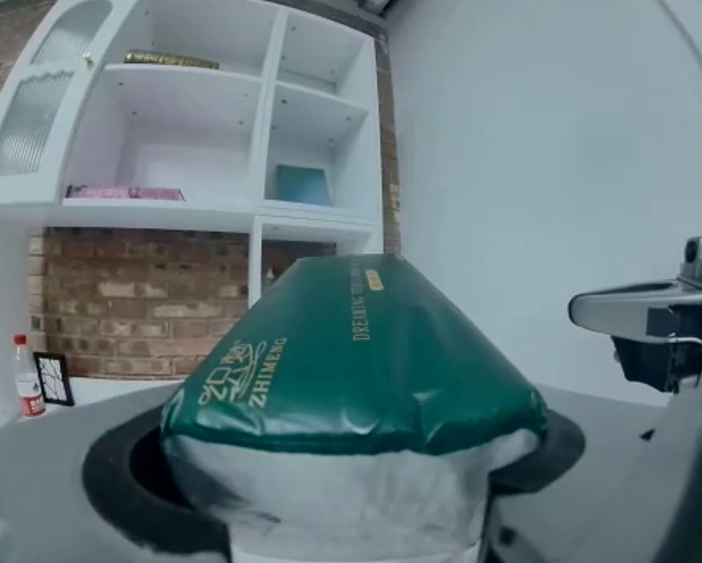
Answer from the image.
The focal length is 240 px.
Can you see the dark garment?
no

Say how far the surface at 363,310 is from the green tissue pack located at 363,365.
roughly 0.035 meters

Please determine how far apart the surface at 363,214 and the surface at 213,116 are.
roughly 0.514 meters

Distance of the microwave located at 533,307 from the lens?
I can't tell, because I don't see any microwave.

